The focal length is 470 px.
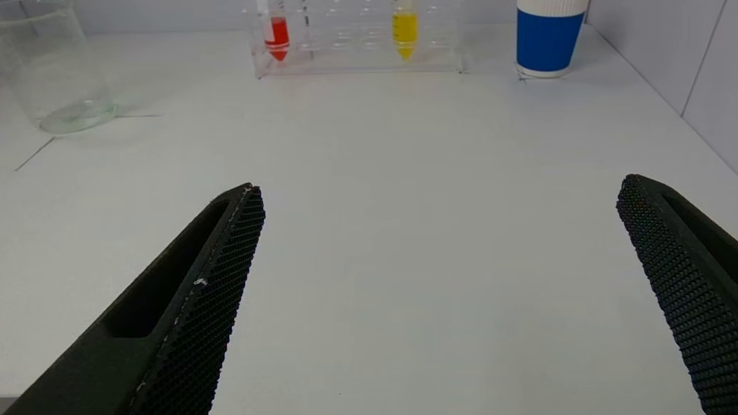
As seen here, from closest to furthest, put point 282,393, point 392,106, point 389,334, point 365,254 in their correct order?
point 282,393 → point 389,334 → point 365,254 → point 392,106

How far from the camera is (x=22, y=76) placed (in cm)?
44.1

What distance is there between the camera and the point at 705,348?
0.082 metres

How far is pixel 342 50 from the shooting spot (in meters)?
0.574

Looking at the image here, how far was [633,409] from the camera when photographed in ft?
0.705

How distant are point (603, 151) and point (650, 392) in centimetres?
22.9

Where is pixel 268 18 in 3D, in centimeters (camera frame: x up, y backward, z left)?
(20.4, -52.0, 10.8)

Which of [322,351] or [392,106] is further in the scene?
[392,106]

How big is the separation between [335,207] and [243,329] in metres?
0.117

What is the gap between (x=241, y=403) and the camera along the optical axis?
0.237m

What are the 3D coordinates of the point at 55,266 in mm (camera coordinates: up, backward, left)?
(-39, -328, 209)

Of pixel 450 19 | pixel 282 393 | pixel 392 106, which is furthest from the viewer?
pixel 450 19

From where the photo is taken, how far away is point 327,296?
0.944 feet

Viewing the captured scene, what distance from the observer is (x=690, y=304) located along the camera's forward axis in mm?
87

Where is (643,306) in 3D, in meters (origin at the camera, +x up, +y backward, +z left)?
(-0.058, -0.261, -0.160)

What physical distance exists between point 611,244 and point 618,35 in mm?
371

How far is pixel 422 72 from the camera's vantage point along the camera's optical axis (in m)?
0.539

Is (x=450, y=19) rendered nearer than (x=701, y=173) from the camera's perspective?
No

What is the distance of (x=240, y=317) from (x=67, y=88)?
32.1 centimetres

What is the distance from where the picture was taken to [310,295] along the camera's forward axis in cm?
29.0

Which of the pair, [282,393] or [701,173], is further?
[701,173]

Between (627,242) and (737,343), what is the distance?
0.832ft

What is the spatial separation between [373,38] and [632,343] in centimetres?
47.6
